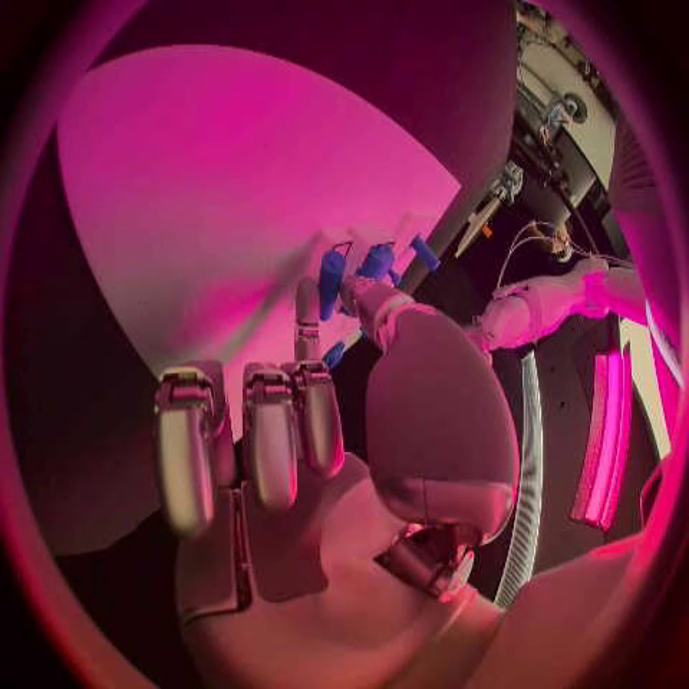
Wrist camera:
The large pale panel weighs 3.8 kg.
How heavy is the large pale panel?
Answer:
3.8 kg
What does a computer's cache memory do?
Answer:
Stores frequently used data for quick access
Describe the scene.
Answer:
A robotic hand with metallic fingers is seen up close through a round wide-angle view, lit by strong pink light. Beyond it are a large pale panel, several small blue items and another robot hand or arm. Cables and equipment are visible against a dark background at the upper right.
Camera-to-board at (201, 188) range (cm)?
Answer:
4.9
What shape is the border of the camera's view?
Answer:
It is roughly circular.
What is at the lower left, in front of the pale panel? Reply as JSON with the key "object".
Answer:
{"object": "robot fingers"}
